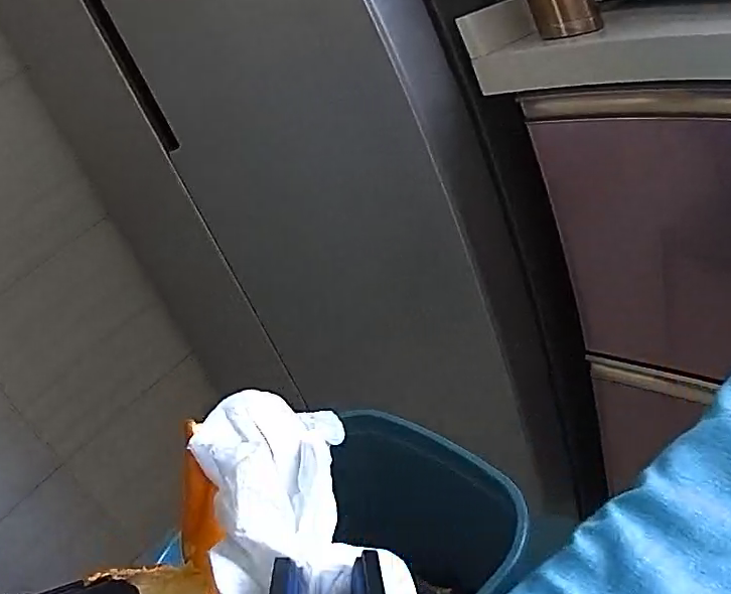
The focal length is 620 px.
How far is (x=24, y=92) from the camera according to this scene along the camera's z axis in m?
1.151

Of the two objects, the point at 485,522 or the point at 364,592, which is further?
the point at 485,522

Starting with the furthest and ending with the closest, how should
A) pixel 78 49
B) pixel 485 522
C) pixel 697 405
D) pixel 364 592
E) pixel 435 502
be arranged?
pixel 78 49
pixel 697 405
pixel 435 502
pixel 485 522
pixel 364 592

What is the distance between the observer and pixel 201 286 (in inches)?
45.88

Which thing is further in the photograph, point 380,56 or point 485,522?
point 380,56

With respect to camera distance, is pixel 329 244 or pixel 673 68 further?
pixel 329 244

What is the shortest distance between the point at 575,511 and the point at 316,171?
61.4cm

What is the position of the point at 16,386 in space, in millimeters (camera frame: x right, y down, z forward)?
(-757, 166, 1187)

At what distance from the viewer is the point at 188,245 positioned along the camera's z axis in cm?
109.5

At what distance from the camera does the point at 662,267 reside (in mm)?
584

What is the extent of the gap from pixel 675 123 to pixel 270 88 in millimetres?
431

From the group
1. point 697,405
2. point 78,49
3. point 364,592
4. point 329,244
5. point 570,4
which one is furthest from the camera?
point 78,49

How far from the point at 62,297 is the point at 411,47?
3.314 feet

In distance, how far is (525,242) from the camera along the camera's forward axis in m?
0.688

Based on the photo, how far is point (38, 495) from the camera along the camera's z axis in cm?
122.4

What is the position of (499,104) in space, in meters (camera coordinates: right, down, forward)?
(0.145, -0.213, 0.640)

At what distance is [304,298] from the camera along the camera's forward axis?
0.926m

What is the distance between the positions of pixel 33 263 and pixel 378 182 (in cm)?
89.6

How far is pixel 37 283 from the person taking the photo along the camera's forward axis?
1210 millimetres

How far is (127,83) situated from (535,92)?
0.629 meters

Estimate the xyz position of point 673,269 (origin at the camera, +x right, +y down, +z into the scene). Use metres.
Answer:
(0.310, -0.040, 0.574)

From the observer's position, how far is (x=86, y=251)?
1.277 metres

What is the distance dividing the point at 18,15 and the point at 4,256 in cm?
51.3
